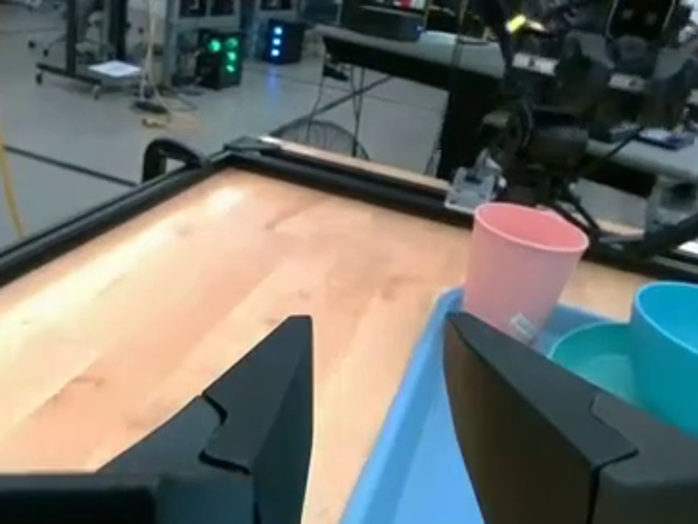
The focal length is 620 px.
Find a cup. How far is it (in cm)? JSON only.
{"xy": [499, 283], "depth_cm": 45.4}
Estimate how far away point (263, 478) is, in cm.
6.3
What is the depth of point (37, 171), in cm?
293.5
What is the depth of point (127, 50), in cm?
458.8
